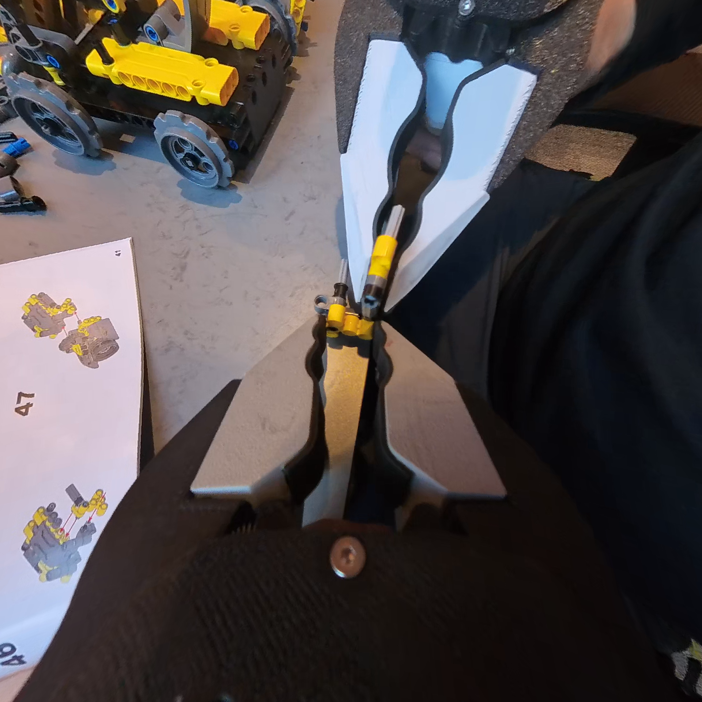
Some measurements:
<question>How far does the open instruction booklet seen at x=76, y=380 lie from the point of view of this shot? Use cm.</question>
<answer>Around 13.7 cm.</answer>
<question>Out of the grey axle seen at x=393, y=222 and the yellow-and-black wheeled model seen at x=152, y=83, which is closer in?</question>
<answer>The grey axle is nearer.</answer>
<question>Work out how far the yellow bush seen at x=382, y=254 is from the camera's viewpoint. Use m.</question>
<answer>Close to 0.121 m.</answer>
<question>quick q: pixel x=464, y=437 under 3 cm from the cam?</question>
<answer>No.</answer>
